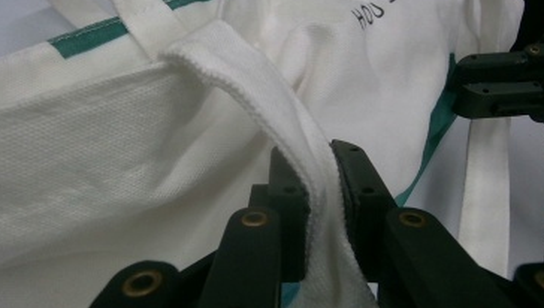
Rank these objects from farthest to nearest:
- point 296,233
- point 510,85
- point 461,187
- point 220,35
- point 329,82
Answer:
1. point 461,187
2. point 510,85
3. point 329,82
4. point 220,35
5. point 296,233

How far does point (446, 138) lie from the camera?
30.5 centimetres

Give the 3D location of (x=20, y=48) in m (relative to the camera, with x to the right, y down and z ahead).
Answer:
(-0.162, -0.068, 0.213)

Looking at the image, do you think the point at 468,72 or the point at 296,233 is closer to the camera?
the point at 296,233

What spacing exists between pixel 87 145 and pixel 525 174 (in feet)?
1.271

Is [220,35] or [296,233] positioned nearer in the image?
[296,233]

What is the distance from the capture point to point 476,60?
7.53 inches

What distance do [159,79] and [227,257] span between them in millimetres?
58

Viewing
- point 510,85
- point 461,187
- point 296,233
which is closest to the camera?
point 296,233

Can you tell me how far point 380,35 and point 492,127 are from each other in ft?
0.336

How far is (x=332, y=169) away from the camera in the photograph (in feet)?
0.299

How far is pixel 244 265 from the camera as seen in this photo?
0.191ft

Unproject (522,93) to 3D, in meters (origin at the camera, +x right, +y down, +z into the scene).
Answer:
(0.143, -0.035, 0.178)

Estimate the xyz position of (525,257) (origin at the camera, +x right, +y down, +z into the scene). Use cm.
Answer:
(21.7, 8.9, 26.9)

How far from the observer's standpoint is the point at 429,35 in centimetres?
18.2

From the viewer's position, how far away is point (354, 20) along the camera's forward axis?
0.539ft

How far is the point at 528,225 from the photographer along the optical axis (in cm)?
28.8

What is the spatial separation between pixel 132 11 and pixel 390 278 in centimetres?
13.7

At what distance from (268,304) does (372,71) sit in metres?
0.146

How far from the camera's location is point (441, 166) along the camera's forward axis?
28.5cm

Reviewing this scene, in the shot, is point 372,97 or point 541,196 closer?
point 372,97

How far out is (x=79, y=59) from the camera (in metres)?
0.122
